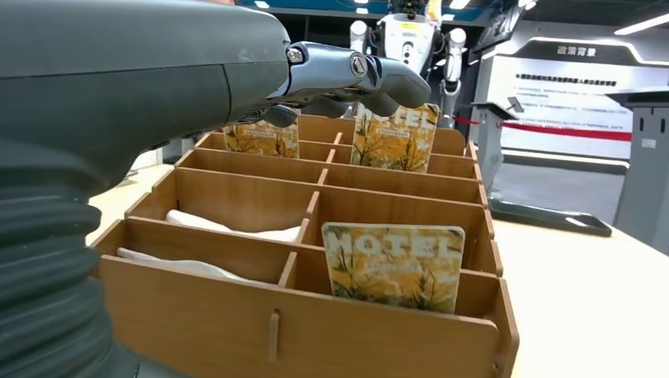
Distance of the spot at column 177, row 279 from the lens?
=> about 5.9 inches
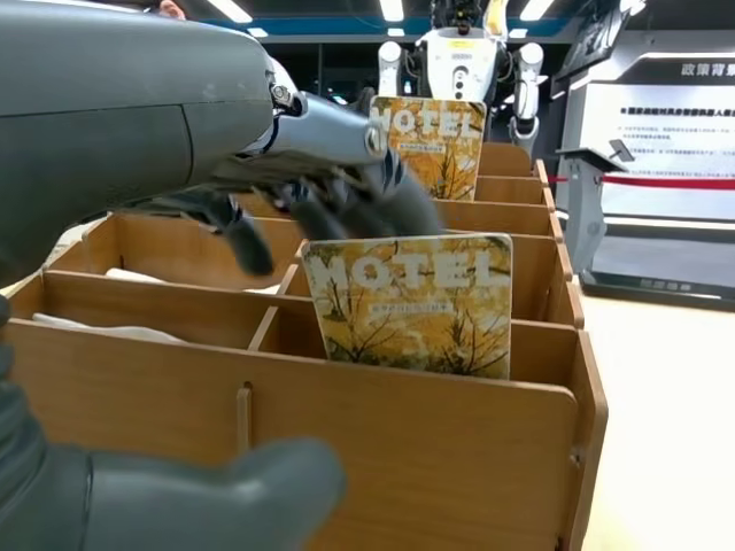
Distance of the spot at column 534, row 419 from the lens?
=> about 5.3 inches
